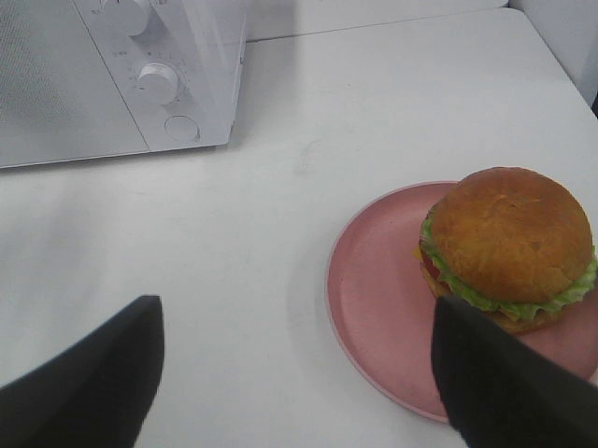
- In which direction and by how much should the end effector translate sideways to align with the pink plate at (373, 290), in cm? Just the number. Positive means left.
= -6.7
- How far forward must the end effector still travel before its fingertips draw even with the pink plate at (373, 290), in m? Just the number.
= 0.239
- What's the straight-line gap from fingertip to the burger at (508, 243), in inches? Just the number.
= 8.9
